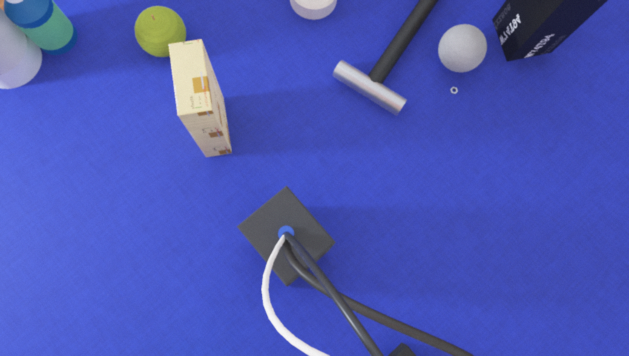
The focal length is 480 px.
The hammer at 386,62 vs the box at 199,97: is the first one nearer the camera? No
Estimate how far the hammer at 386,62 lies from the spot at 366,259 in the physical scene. 11.1 inches
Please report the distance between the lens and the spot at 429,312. 24.8 inches
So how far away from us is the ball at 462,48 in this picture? 25.7 inches
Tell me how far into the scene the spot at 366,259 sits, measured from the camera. 25.3 inches
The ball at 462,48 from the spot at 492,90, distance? 3.7 inches
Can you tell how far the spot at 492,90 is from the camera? 27.8 inches
